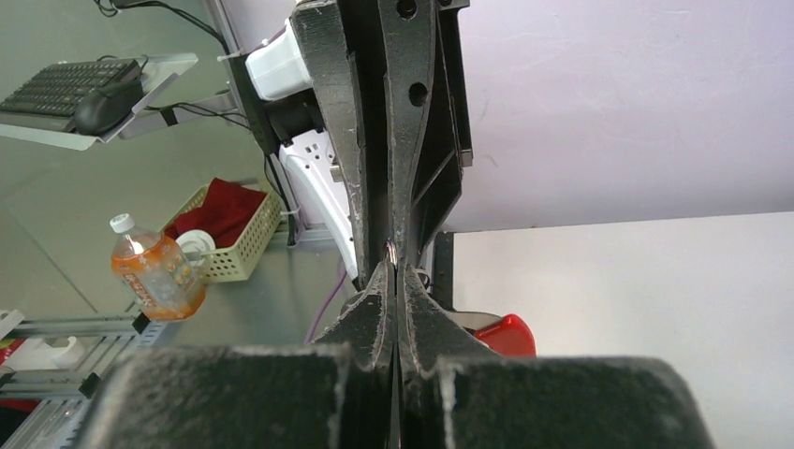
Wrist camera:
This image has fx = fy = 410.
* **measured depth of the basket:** 0.73m.
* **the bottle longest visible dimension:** 0.20m.
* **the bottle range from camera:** 0.63m.
